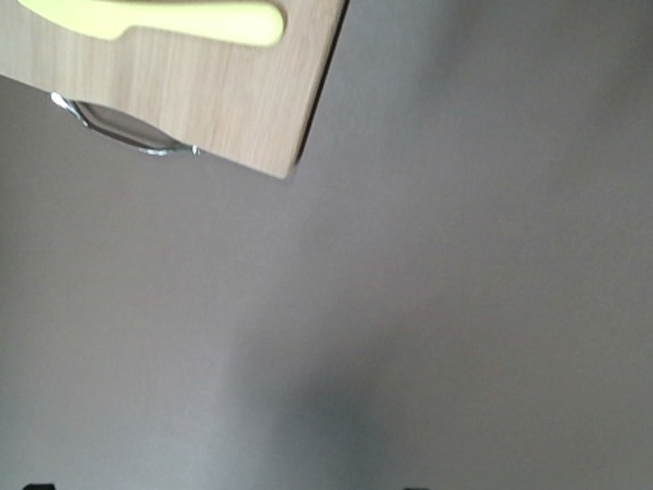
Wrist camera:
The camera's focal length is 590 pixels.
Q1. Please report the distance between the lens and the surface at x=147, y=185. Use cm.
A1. 42.3

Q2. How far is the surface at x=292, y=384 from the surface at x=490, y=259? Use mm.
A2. 199

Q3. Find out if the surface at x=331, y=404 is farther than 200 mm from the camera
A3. yes

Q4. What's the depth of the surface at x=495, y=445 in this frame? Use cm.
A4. 47.5

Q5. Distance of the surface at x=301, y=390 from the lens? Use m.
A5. 0.492

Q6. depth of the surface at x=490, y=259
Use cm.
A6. 39.5

